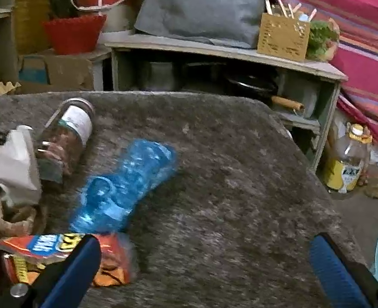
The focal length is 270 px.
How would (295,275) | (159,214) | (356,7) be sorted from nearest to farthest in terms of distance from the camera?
(295,275), (159,214), (356,7)

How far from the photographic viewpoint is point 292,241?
0.701ft

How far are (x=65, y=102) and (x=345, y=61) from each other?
1165 mm

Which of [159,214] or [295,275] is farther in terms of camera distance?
[159,214]

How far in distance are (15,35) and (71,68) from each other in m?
0.284

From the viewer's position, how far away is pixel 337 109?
44.01 inches

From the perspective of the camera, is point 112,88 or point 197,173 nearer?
point 197,173

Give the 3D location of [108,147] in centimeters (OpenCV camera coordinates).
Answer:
(-10.6, -0.9, 34.1)

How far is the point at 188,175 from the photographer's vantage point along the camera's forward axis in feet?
0.969

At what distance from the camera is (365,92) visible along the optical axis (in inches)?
41.36

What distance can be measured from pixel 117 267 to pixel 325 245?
0.140m

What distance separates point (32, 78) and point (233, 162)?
2.625 ft

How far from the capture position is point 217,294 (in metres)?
0.172

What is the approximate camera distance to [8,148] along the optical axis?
0.204m

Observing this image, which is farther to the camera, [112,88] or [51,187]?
[112,88]

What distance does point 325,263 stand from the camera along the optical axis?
0.298 feet

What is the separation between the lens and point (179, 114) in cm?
43.6

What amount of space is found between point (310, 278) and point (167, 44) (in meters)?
0.769

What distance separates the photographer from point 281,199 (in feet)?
0.865

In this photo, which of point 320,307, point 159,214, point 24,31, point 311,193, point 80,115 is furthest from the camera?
point 24,31

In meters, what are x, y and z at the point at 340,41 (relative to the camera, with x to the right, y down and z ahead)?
(0.669, -0.510, 0.975)

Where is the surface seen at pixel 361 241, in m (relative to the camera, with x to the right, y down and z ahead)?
(0.662, 0.336, 0.824)

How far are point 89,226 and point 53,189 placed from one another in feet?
0.335
